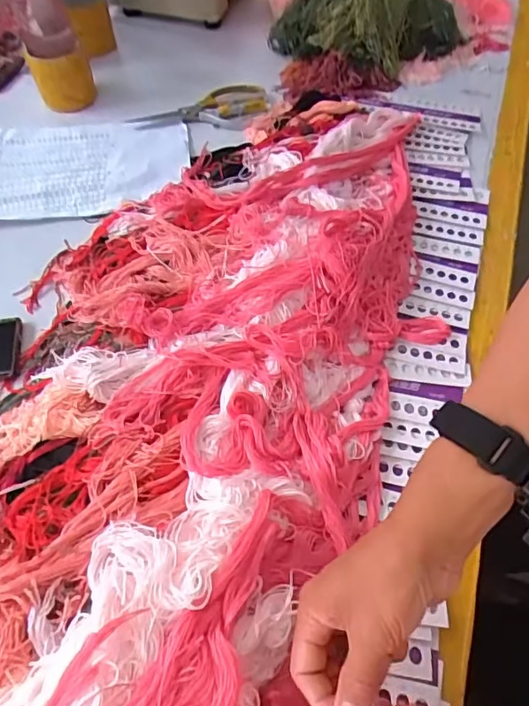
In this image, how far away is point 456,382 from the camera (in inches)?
20.26

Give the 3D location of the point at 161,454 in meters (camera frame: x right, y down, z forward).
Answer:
(-0.087, 0.085, 0.422)

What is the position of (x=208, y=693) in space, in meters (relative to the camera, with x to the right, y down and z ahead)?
(-0.035, 0.214, 0.316)

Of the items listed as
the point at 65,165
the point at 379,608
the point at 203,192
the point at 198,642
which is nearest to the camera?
the point at 379,608

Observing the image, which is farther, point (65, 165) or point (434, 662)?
point (65, 165)

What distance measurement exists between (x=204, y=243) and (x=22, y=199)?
295 millimetres

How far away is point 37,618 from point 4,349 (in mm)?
310

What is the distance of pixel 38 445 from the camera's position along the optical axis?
45.0 centimetres

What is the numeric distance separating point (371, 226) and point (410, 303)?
0.325 ft

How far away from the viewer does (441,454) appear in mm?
309

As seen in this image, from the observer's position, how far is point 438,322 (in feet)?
1.826

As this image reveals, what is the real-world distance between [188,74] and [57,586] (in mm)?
981

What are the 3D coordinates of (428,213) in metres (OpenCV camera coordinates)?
(0.216, -0.183, 0.660)

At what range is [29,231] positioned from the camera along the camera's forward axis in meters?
0.667

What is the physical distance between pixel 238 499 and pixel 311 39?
80.9cm

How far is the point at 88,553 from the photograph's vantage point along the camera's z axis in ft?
1.207

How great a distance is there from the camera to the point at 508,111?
79.3 centimetres

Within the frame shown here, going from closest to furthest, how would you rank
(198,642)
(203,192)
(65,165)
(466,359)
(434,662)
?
(198,642), (434,662), (466,359), (203,192), (65,165)

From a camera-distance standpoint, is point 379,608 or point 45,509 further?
point 45,509

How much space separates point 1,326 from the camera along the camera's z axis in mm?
557

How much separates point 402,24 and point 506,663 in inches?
39.45

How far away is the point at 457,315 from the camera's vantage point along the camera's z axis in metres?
0.565

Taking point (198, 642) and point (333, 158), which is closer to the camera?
point (198, 642)
